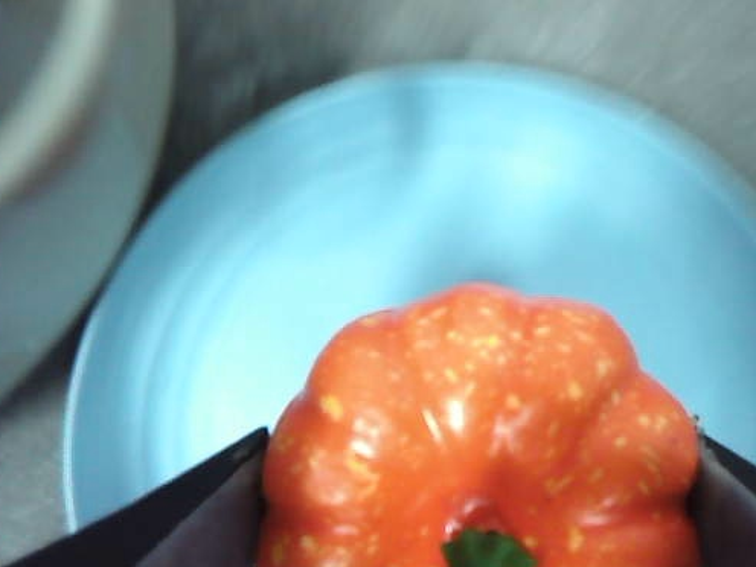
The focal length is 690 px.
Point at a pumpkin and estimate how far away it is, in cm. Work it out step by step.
Location: (480, 476)
Edges: (264, 483), (689, 483)
Size in the image = 689 - 264 = 425 px
Real size: about 6.8 cm
Distance = focal length * real size / size in the image = 690 * 6.8 / 425 = 11.0 cm
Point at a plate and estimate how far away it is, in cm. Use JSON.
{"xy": [436, 209], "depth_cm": 21.1}
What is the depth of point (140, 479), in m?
0.188
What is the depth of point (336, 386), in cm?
10.9
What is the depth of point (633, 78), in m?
0.224
